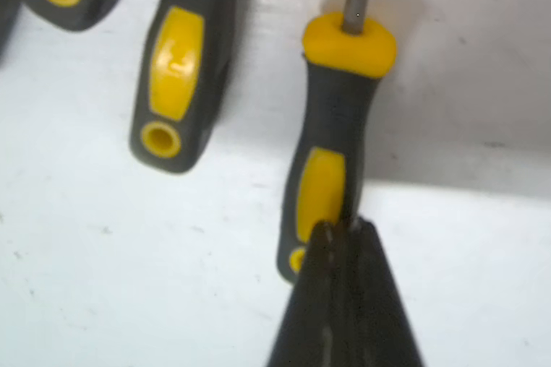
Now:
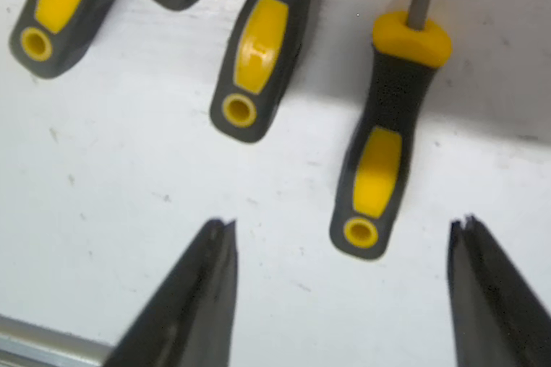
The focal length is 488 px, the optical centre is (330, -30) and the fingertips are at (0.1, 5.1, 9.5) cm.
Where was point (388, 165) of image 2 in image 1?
[332, 188]
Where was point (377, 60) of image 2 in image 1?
[311, 72]
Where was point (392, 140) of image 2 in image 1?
[333, 161]
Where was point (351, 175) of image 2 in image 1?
[293, 201]
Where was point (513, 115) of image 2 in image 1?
[476, 121]
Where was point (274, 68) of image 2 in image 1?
[195, 90]
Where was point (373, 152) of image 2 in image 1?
[313, 174]
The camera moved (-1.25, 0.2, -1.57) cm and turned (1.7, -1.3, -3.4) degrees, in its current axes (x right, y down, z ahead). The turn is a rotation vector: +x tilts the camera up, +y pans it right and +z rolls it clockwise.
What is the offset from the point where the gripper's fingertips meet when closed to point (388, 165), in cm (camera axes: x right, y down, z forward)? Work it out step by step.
In image 1: (332, 188)
Lens distortion: small
With the camera's turn undone = (332, 188) rotated by (-1.7, 1.3, 3.4) degrees = (330, 206)
Parallax in x = 330 − 388 = -58 px
Pixels from centre = 330 − 330 = 0 px
Depth = (focal length × move right − pixels from centre × move ahead) ÷ parallax = (488 × (-1.25) − 0 × (-1.57)) ÷ (-58) = (-610 − 0) ÷ (-58) = -610 ÷ (-58) = 10.5 cm
Right of the camera ≈ 1.2 cm
Down from the camera ≈ 3.9 cm
Offset = (right, down, depth) − fingertips = (1.2, 3.9, 10.5) − (0.1, 5.1, 9.5) = (1.1, -1.2, 1.0) cm
Between the fingers? maybe
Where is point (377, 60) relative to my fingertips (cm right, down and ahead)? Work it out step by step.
In image 1: (311, 72)
Lens distortion: small
With the camera's turn undone = (311, 72) rotated by (-1.7, 1.3, 3.4) degrees = (316, 86)
Parallax in x = 316 − 377 = -61 px
Pixels from centre = 316 − 330 = -14 px
Depth = (focal length × move right − pixels from centre × move ahead) ÷ parallax = (488 × (-1.25) − (-14) × (-1.57)) ÷ (-61) = (-610 − 21.98) ÷ (-61) = -631.98 ÷ (-61) = 10.4 cm
Right of the camera = (x − centre x) × depth ÷ focal length = (377 − 330) × 10.4 ÷ 488 = 1.0 cm
Down from the camera = (y − centre y) × depth ÷ focal length = (60 − (-30)) × 10.4 ÷ 488 = 1.9 cm
Offset = (right, down, depth) − fingertips = (1.0, 1.9, 10.4) − (0.1, 5.1, 9.5) = (0.9, -3.2, 0.9) cm
Between the fingers? no
